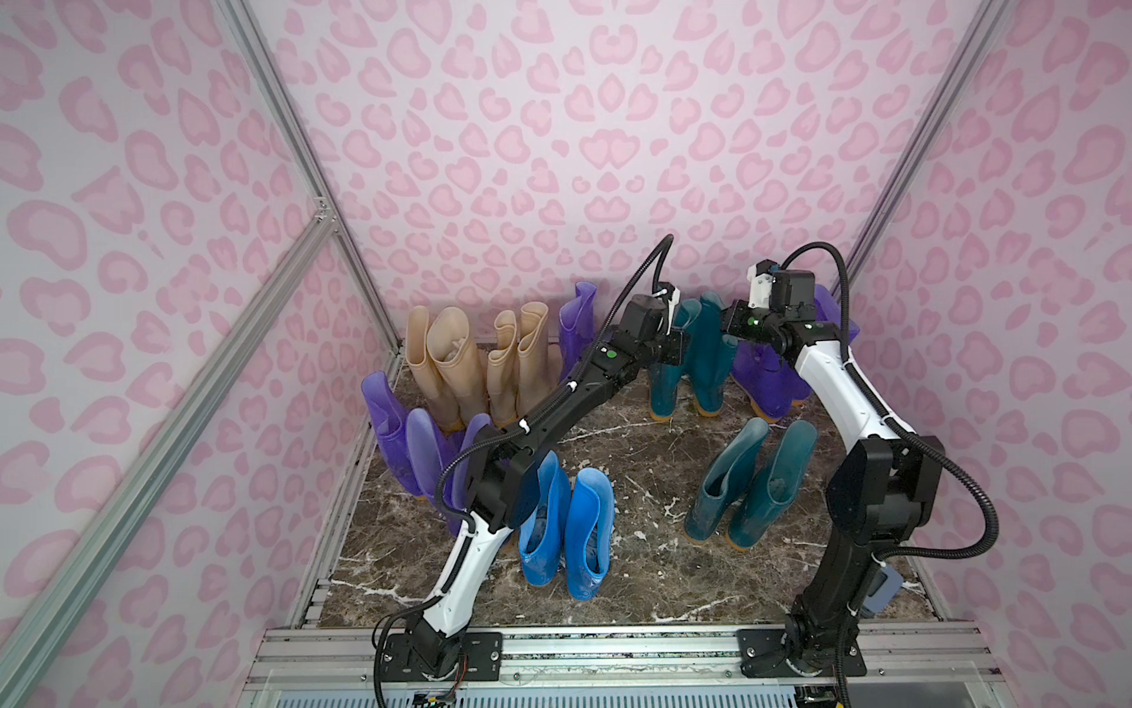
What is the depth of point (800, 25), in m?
0.745
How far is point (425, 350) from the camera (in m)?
0.851
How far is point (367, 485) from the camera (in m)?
0.963
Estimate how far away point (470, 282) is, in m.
1.129
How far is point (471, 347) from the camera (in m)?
0.882
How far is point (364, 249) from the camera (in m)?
1.054
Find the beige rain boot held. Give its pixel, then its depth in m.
(503, 361), 0.847 m
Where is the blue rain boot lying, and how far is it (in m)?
(589, 508), 0.656 m
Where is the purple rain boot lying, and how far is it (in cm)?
(576, 317), 89.9 cm
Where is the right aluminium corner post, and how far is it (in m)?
(966, 55), 0.739 m
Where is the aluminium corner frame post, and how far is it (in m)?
(326, 220), 0.919 m
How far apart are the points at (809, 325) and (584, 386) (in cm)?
35.1
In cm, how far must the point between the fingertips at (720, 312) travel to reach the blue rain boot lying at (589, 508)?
50.0
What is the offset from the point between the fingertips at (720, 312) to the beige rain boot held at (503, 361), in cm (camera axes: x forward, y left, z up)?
-6.7, 43.7, -10.3
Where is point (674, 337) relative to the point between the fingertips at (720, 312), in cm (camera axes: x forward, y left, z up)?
-12.0, 12.2, -6.2
